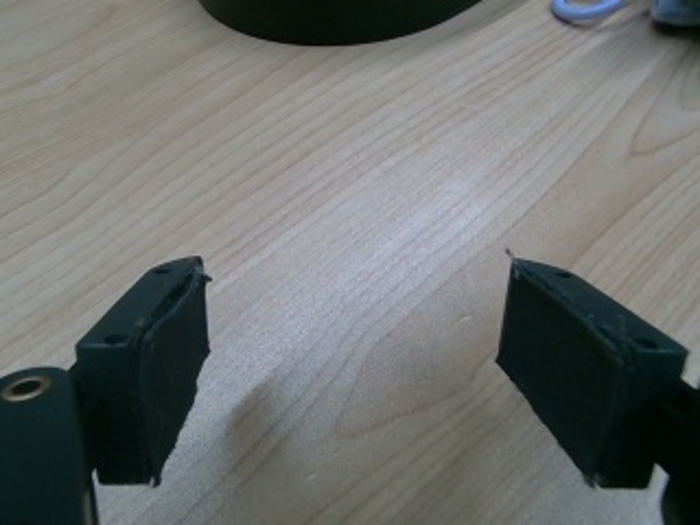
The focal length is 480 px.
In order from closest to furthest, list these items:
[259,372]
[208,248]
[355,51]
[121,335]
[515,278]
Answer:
[121,335]
[515,278]
[259,372]
[208,248]
[355,51]

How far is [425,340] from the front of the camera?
12.4 centimetres

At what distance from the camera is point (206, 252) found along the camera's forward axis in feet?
0.459

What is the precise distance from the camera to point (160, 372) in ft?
0.238

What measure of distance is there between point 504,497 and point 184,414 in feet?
0.227

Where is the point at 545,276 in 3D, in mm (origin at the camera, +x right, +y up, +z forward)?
(35, -3, 89)

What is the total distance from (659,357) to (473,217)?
3.25 inches

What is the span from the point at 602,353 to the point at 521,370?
0.087ft

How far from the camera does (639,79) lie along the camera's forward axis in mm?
180

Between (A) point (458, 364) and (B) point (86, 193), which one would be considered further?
(B) point (86, 193)

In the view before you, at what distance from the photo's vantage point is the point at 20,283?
134mm

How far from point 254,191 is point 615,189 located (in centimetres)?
11.2

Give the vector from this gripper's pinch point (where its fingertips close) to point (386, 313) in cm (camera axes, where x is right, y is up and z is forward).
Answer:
(0.9, -0.6, 1.4)

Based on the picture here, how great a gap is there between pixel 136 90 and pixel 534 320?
6.79 inches

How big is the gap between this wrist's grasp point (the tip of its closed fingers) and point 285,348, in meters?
0.024

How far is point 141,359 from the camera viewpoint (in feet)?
0.215

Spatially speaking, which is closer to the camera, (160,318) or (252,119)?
(160,318)

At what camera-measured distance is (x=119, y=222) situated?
14.7 centimetres

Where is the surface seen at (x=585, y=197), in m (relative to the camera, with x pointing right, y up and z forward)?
(0.071, 0.020, 0.150)

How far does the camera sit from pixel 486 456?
10.8cm

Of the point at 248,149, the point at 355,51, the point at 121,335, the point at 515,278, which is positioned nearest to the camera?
the point at 121,335

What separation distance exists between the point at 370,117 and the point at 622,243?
9.0 centimetres

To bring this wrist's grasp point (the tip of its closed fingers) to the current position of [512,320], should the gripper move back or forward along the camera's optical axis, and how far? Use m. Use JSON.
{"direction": "back", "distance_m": 0.019}

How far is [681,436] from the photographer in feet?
0.221

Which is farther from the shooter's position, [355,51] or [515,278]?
[355,51]

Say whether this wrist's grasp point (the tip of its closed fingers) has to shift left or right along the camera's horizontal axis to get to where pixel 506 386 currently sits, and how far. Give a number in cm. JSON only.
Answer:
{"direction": "right", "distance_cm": 3.7}

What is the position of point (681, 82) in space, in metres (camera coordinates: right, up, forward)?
(0.118, 0.064, 0.179)
